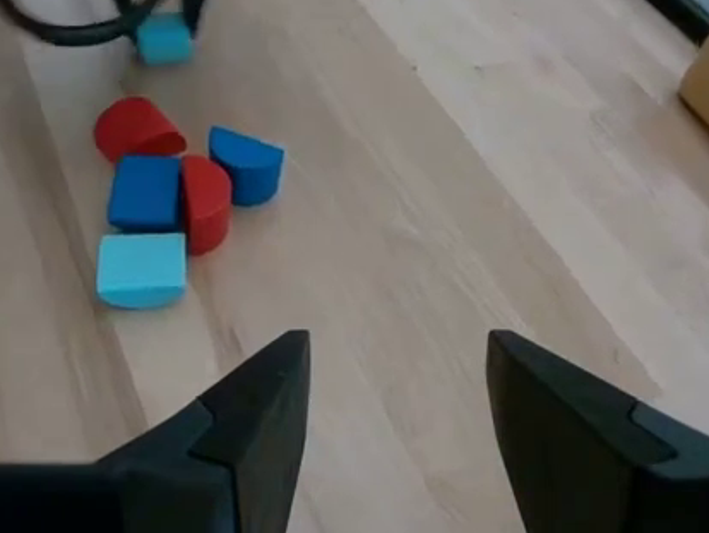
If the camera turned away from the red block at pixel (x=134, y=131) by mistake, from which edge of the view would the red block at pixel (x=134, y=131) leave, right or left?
Left
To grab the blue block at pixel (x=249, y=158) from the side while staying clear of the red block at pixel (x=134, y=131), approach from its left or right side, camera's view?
Right
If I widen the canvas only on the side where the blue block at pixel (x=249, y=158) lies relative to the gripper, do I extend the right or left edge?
Left
